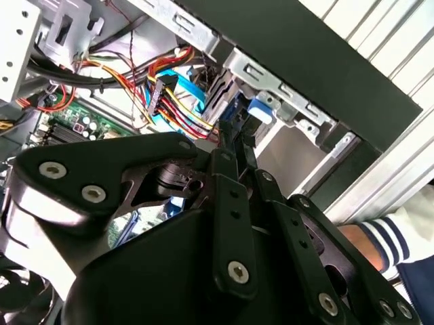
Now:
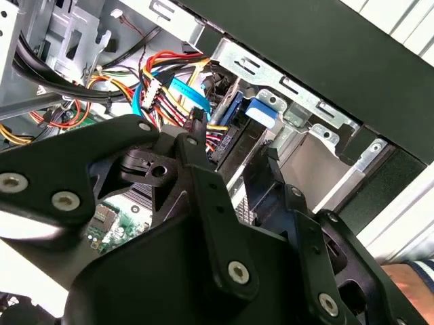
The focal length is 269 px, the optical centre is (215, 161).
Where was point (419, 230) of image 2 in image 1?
[367, 197]
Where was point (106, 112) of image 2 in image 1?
[91, 96]
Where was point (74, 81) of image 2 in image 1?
[61, 65]
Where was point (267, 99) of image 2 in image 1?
[265, 99]
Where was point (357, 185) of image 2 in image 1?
[331, 168]
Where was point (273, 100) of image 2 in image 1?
[270, 100]
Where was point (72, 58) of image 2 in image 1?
[62, 44]
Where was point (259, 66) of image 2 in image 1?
[263, 74]
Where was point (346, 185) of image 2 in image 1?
[323, 168]
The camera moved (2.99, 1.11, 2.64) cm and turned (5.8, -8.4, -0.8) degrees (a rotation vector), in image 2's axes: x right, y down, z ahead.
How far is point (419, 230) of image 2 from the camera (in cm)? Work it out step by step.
In image 1: (367, 197)
Lens distortion: small
With the camera's turn undone = (367, 197) rotated by (-5.8, 8.4, 0.8) degrees = (427, 233)
Disparity in x = 427 - 419 = 8 px, too small to triangulate
Depth: about 34.4 cm
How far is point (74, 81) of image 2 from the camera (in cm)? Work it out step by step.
In image 1: (61, 65)
Lens distortion: small
With the camera's turn undone = (61, 65) rotated by (-5.8, 8.4, 0.8) degrees = (114, 98)
Disparity in x = 114 - 74 = 40 px
Pixels from centre = 114 - 215 = -101 px
Depth = (focal length * move right - pixels from centre * move ahead) / disparity = (269 * 2.99 - (-101) * 2.64) / 40 = (804.31 - (-266.64)) / 40 = 1070.95 / 40 = 26.8 cm
